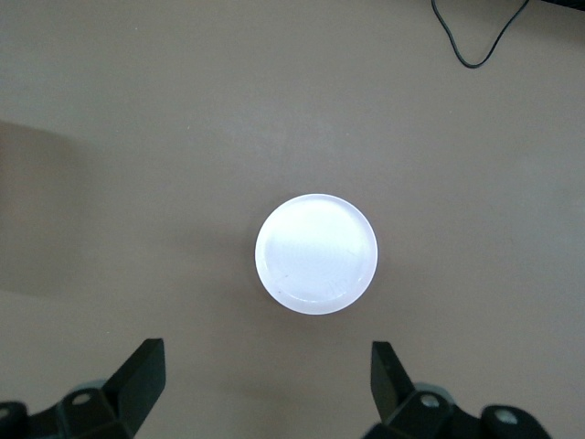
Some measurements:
What advance is still needed to bring the fingertips level with the white plate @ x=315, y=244? [m] Roughly is fine.

0.38 metres

How much do the fingers need to go left or right to get in line with the white plate? [m] Roughly is fine.

Right 0.05 metres

